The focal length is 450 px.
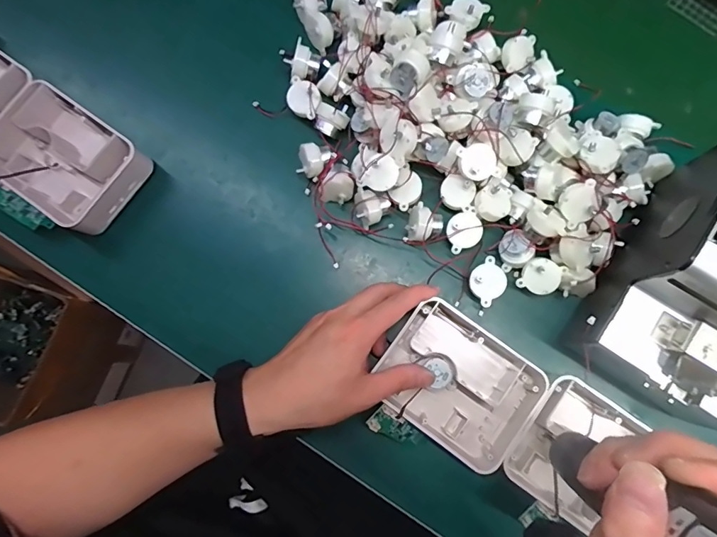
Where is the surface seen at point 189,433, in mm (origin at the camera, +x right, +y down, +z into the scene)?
(-118, 116, 321)

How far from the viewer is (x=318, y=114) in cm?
43.4

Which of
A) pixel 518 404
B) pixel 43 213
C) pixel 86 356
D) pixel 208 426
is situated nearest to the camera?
pixel 208 426

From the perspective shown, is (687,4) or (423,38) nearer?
(423,38)

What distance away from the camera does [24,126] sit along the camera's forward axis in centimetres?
44.2

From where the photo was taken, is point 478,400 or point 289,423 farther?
point 478,400

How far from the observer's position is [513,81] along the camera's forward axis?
42.1 cm

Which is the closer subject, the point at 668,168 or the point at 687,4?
the point at 668,168

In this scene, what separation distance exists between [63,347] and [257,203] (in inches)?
28.74

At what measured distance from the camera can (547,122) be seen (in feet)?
1.31

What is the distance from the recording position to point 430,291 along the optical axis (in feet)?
1.24

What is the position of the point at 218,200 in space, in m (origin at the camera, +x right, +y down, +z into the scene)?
(-0.139, -0.068, 0.455)

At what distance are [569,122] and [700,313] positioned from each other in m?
0.20

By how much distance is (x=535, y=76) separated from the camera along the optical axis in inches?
16.49

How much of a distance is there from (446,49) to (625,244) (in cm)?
23.9

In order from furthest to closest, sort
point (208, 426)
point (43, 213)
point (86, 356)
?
point (86, 356) > point (43, 213) > point (208, 426)

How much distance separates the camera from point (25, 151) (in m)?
0.46

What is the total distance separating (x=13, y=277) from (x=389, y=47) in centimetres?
89.6

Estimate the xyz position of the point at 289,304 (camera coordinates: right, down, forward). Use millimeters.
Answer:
(-67, 36, 450)

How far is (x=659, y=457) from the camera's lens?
0.20 meters

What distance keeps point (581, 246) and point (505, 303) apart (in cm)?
8.5

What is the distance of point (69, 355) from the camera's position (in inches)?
38.17

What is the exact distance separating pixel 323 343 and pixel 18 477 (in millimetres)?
227
